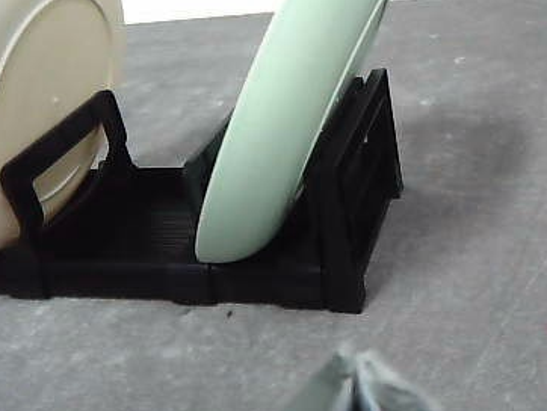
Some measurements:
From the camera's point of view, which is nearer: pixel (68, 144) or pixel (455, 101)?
pixel (68, 144)
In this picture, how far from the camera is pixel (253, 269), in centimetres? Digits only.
33.7
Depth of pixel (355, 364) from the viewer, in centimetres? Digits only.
12.3
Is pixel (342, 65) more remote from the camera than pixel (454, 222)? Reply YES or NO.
NO
